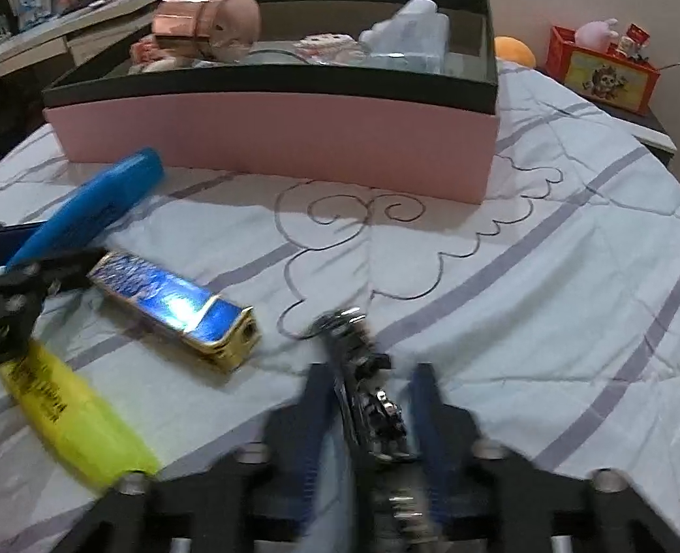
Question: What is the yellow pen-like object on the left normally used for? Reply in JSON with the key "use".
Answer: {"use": "highlighting text"}

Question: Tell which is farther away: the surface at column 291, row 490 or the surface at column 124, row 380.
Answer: the surface at column 124, row 380

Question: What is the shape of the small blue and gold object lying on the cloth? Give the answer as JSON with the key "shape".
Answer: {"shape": "long rectangular block"}

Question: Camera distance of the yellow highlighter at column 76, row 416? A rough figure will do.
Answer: 4 inches

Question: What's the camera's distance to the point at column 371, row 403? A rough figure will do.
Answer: 4 inches

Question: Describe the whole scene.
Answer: A pink box with a black rim sits on a pale, quilted cloth with darker stripes, and it holds several small items. On the left of the cloth are a yellow marker, a blue object and a small blue and gold case, with dark gripper parts in the foreground. A red container with a pink item in it can be seen in the background.

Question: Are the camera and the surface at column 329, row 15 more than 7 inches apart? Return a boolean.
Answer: true

